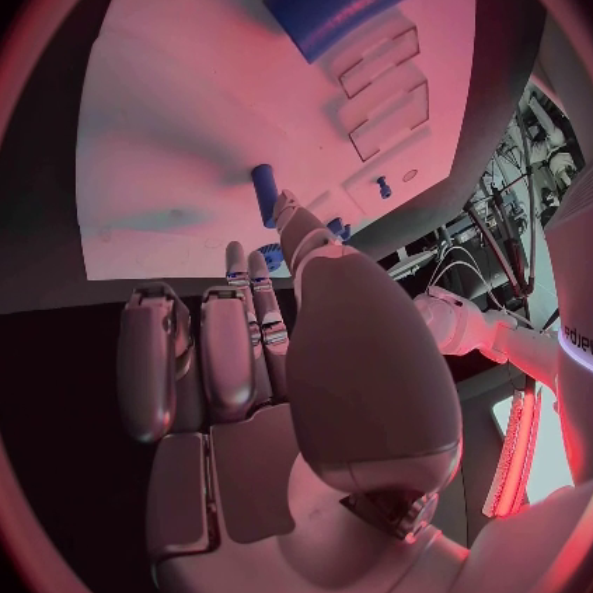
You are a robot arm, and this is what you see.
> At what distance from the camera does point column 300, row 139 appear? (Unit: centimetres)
Roughly 12.7 centimetres
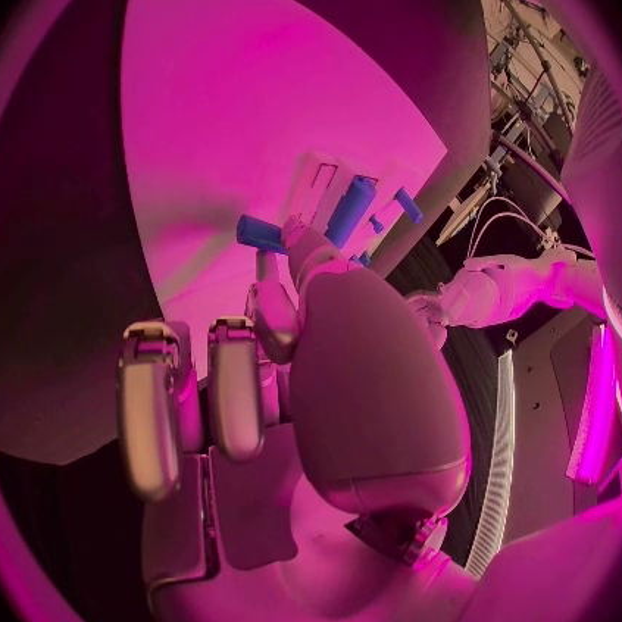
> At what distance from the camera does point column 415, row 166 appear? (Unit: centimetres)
Roughly 22.2 centimetres
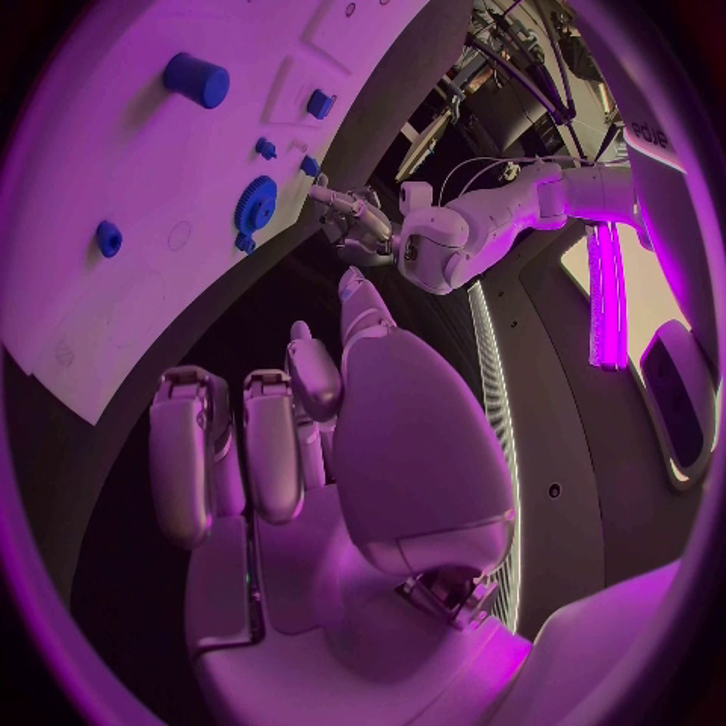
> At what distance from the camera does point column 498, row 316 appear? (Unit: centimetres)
Roughly 204.7 centimetres
